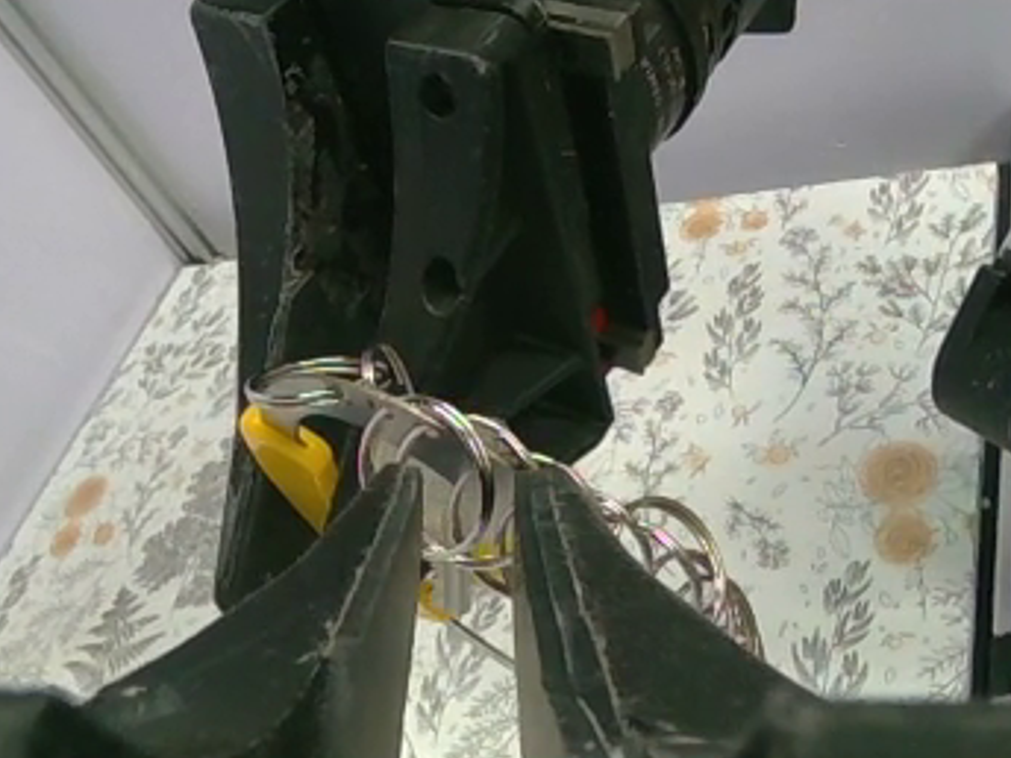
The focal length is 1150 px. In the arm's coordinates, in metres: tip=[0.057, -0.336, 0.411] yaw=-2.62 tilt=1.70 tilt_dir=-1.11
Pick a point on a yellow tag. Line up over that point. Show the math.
Yellow tag: at (298, 462)
Going straight down, the gripper lands: below the picture
Gap right in the picture ≈ -0.039 m
Gap up in the picture ≈ 0.035 m
Picture right, in the arm's axes = (cos(yaw), sin(yaw)) = (cos(-2.62), sin(-2.62)) = (-0.867, -0.498)
Picture up, in the arm's axes = (-sin(yaw), cos(yaw)) = (0.498, -0.867)
Move = gap right · picture right + gap up · picture up = -0.039 · (-0.867, -0.498) + 0.035 · (0.498, -0.867) = (0.051, -0.011) m
New position = tip + move = (0.057, -0.336) + (0.051, -0.011) = (0.108, -0.347) m
Distance to move = √(0.051² + (-0.011)²) = 0.052 m
Lined up before the move (within 0.02 m)? 0.052 ≥ 0.02, so no
